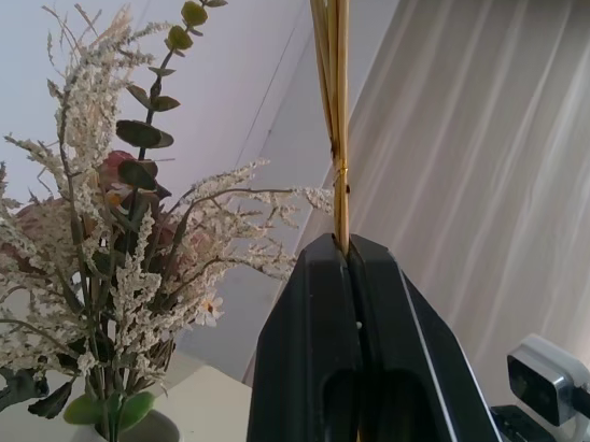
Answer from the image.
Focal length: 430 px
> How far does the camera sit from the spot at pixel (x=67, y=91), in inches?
about 7 inches
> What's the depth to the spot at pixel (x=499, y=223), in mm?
about 1203 millimetres
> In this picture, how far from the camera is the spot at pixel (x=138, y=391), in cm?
about 22 centimetres
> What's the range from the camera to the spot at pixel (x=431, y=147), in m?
about 1.26 metres
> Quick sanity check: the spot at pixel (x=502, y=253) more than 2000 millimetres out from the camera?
no
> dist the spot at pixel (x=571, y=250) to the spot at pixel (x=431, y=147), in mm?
about 476 millimetres
